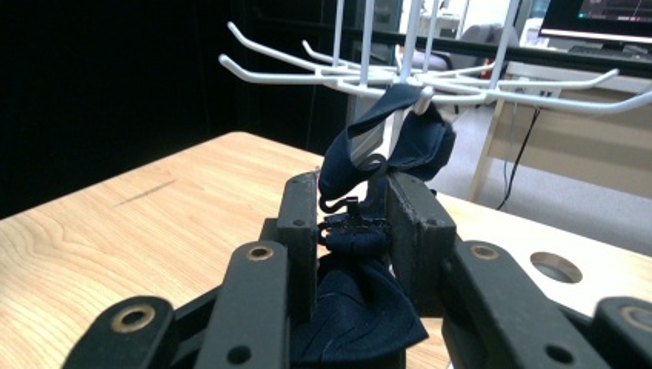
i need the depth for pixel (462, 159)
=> 2.194 meters
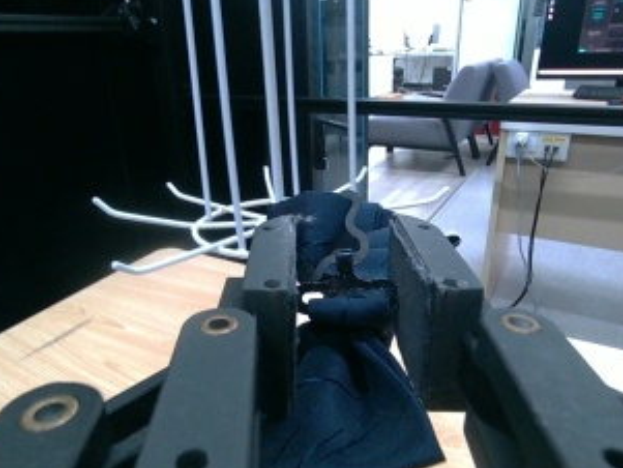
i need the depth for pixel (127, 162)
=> 1.450 meters
